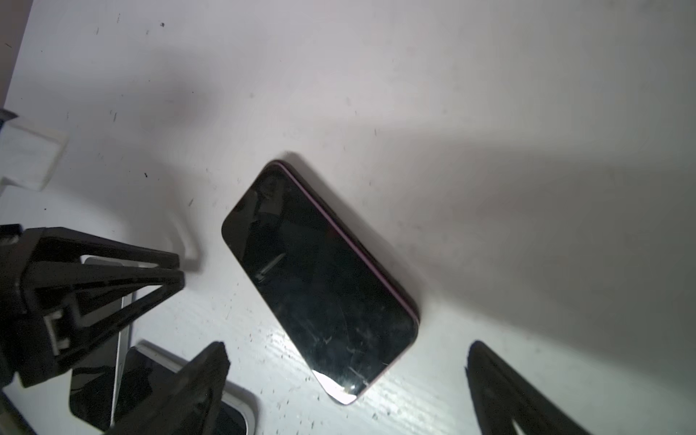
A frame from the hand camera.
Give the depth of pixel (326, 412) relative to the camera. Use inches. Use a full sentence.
Along the camera's viewing axis, pixel (326, 412) is 6.5 in out.
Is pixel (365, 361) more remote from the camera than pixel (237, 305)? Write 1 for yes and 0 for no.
0
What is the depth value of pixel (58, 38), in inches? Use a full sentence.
The depth of pixel (58, 38) is 13.0 in.
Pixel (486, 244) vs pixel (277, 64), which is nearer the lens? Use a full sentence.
Of the two, pixel (486, 244) and pixel (277, 64), the one nearest the camera is pixel (486, 244).
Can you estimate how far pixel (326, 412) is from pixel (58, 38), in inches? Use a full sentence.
The distance from pixel (58, 38) to pixel (326, 412) is 21.3 in.
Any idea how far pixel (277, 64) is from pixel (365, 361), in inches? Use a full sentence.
The Euclidean distance from pixel (277, 64) to pixel (365, 361) measures 8.7 in.
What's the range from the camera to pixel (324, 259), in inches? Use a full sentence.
The range from the camera to pixel (324, 259) is 6.5 in.
